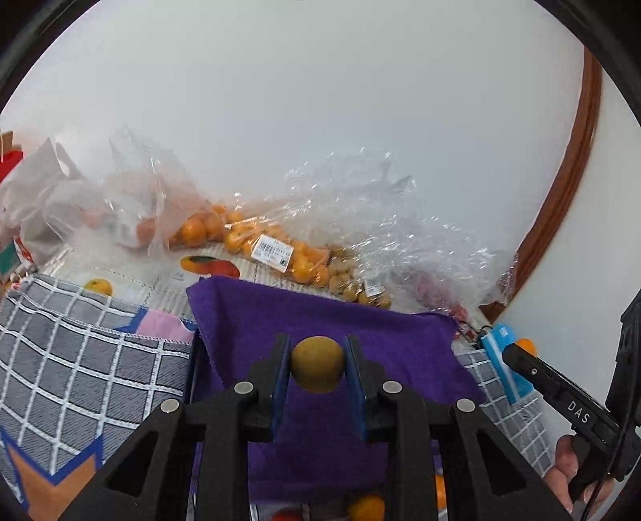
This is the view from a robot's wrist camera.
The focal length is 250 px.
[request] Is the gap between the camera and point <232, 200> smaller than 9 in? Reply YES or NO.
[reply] NO
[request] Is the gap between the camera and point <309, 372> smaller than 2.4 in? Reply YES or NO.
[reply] NO
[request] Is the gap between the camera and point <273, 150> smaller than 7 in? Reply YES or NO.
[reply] NO
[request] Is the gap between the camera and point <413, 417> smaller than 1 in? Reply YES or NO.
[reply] NO
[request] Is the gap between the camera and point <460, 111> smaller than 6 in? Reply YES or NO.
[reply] NO
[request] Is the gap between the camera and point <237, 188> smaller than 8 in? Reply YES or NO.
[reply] NO
